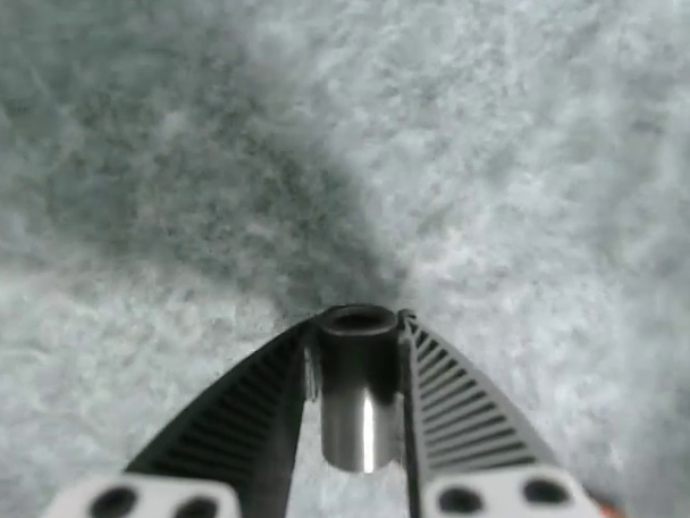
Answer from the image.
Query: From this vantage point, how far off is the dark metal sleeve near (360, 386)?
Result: 4.5 inches
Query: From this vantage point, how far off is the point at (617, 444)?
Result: 5.7 inches
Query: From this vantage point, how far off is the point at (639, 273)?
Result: 5.2 inches
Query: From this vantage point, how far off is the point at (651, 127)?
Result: 4.8 inches
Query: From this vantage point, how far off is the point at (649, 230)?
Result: 5.1 inches
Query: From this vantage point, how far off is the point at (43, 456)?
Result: 5.5 inches
